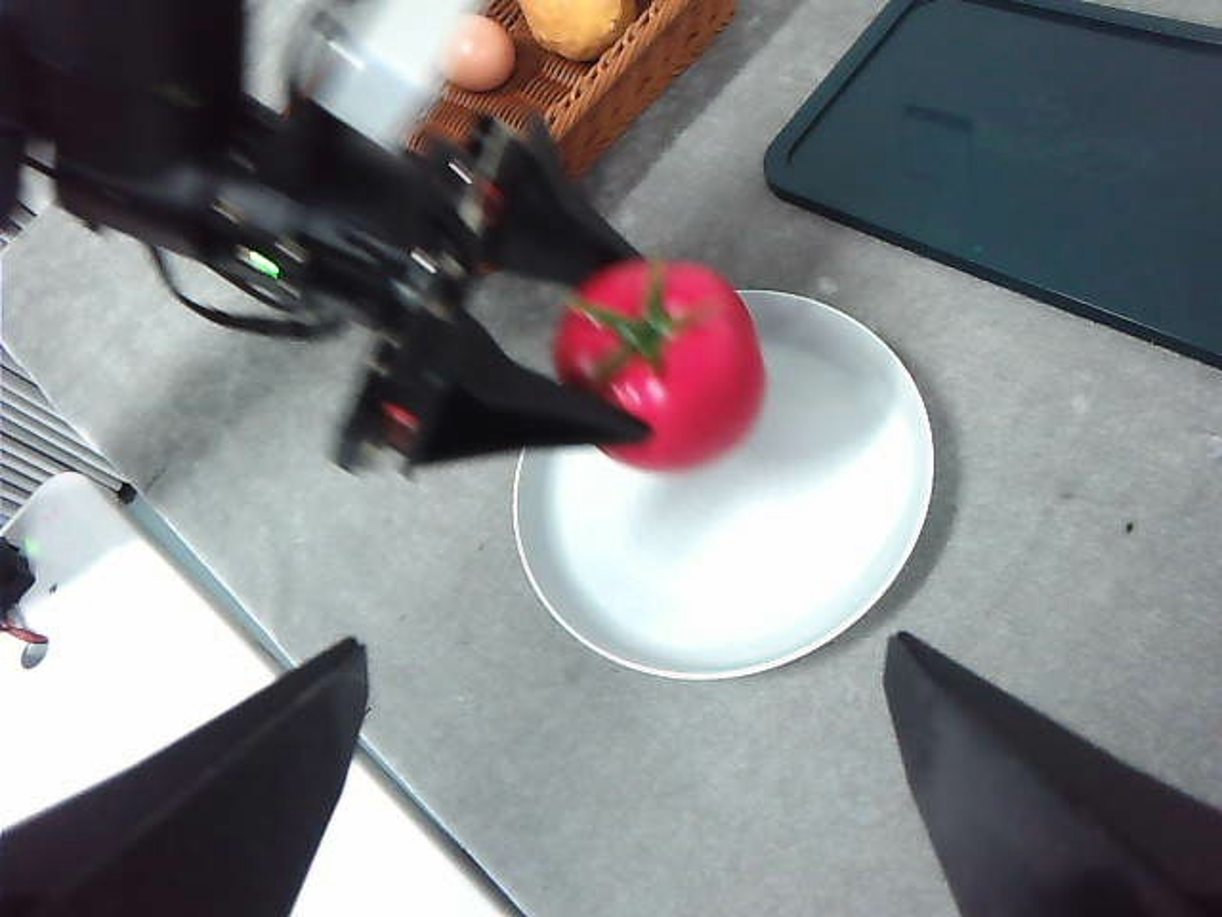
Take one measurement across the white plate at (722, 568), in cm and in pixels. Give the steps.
Physical span ≈ 17.9 cm
Opposite edges: (566, 627), (910, 376)
Span in the image = √((910 − 566)² + (627 − 376)²) = 426 px
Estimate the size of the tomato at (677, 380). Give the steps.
Physical span ≈ 7.6 cm
Opposite edges: (606, 269), (723, 451)
Span in the image = √((723 − 606)² + (451 − 269)²) = 216 px
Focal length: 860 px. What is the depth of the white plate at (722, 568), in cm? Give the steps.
Distance = focal length × physical span / span in the image = 860 × 17.9 / 426 = 36.1 cm
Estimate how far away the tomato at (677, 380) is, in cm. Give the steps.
Distance = focal length × physical span / span in the image = 860 × 7.6 / 216 = 30.3 cm
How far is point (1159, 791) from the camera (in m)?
0.080
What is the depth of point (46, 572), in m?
0.507
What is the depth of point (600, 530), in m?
0.391
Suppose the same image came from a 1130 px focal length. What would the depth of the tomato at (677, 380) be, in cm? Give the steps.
Distance = focal length × physical span / span in the image = 1130 × 7.6 / 216 = 39.8 cm
